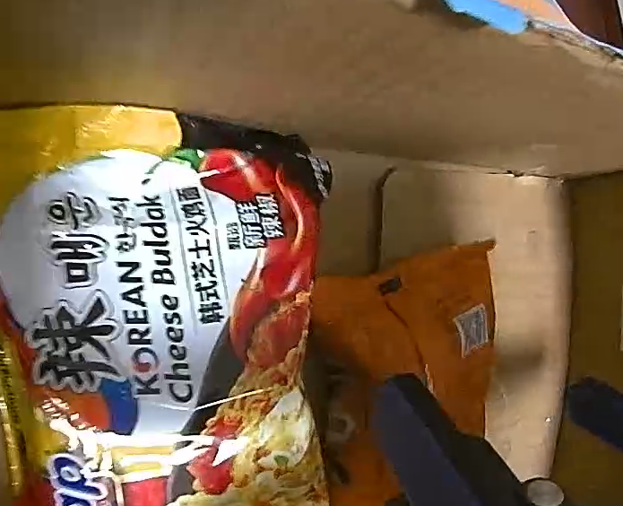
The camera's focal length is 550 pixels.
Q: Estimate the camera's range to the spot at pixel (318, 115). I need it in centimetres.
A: About 15.1cm from the camera.
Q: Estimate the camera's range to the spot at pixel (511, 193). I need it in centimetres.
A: About 21.8cm from the camera.
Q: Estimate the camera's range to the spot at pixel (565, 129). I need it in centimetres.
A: About 16.0cm from the camera.
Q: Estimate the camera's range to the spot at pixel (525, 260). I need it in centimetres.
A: About 22.1cm from the camera.
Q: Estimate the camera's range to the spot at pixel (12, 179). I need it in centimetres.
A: About 12.5cm from the camera.
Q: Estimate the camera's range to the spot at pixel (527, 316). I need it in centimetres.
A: About 22.2cm from the camera.
